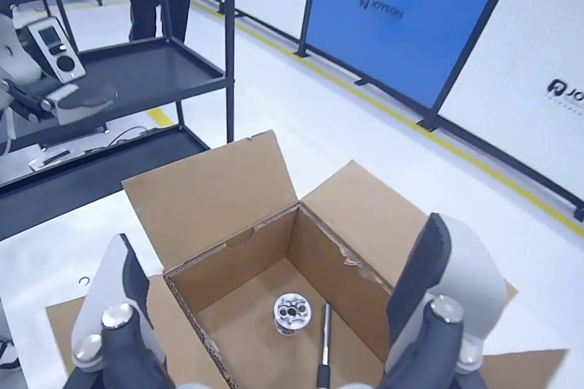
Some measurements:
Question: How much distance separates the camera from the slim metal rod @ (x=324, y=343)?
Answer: 0.460 metres

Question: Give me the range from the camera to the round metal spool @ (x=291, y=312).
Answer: 0.442 metres

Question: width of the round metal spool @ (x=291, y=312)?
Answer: 0.058 metres

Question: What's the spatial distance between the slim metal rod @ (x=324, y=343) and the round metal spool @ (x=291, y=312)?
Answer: 0.078 metres

